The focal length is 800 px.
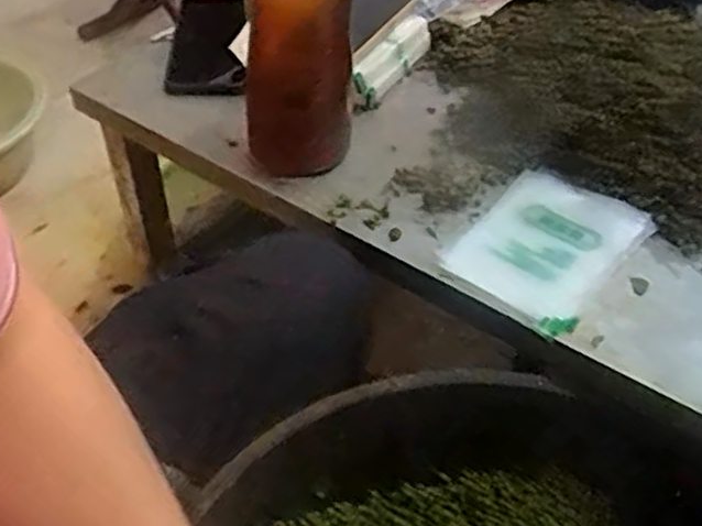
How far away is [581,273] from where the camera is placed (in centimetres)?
59.8

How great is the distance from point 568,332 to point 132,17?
155.4cm

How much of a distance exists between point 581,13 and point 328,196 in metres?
0.38

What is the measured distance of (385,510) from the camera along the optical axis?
1.885 feet

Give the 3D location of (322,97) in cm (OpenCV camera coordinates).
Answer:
(-2.3, -13.7, 66.0)

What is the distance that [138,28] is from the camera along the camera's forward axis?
6.038 ft

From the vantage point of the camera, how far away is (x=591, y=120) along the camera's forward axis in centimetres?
68.0

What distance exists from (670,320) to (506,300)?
0.378 feet

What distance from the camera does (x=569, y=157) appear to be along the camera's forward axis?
67.7 centimetres

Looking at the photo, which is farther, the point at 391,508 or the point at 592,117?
the point at 592,117

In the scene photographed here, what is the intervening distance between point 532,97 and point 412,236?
197 mm

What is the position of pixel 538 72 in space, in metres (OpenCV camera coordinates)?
(0.178, -0.181, 0.756)

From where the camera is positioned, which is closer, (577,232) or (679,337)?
(679,337)

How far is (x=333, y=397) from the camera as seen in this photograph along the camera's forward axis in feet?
1.78

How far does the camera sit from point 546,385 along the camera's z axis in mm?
552

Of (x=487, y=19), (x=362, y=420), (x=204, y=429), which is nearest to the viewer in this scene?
(x=204, y=429)

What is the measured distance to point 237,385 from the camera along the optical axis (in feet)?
1.69

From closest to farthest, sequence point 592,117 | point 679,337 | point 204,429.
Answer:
point 204,429 < point 679,337 < point 592,117

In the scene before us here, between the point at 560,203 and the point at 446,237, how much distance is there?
0.330ft

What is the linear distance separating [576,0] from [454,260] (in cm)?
45.8

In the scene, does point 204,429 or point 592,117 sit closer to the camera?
point 204,429

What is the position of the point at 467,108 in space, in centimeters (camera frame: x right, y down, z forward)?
(11.1, -14.8, 76.3)

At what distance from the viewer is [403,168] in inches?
27.02
